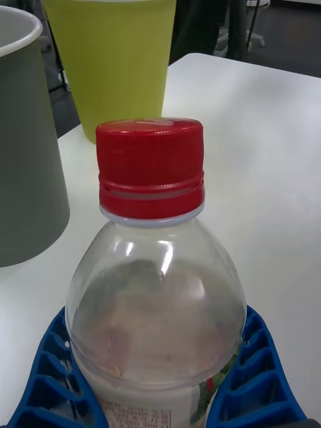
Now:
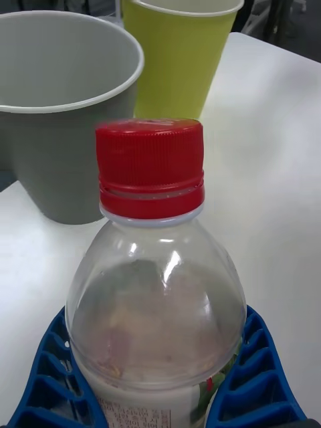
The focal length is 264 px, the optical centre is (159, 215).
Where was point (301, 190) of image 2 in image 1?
[285, 193]
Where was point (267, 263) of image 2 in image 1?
[257, 287]
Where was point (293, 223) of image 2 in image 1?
[282, 232]
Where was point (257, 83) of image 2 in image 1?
[221, 93]
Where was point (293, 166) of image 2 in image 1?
[271, 168]
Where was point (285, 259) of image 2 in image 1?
[278, 278]
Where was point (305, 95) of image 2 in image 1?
[273, 99]
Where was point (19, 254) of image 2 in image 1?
out of view
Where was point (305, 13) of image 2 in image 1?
[264, 47]
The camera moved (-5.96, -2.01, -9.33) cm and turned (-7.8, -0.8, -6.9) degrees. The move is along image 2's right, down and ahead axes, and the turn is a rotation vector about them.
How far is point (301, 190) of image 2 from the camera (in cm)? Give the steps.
In image 1: (285, 193)
Lens distortion: small
Corrected for the turn = (285, 193) rotated by (7.8, 0.8, 6.9) degrees = (296, 172)
Disparity in y = 172 − 190 = -18 px
Pixels from centre = 172 − 215 = -43 px
Depth = (focal length × move down − pixels from centre × move ahead) / disparity = (264 × (-2.01) − (-43) × (-9.33)) / (-18) = (-530.64 − 401.19) / (-18) = -931.83 / (-18) = 51.8 cm
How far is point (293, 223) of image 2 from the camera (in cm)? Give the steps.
In image 1: (282, 232)
Lens distortion: small
Corrected for the turn = (282, 232) rotated by (7.8, 0.8, 6.9) degrees = (285, 211)
Disparity in y = 211 − 223 = -12 px
Pixels from centre = 211 − 215 = -4 px
Depth = (focal length × move down − pixels from centre × move ahead) / disparity = (264 × (-2.01) − (-4) × (-9.33)) / (-12) = (-530.64 − 37.32) / (-12) = -567.96 / (-12) = 47.3 cm
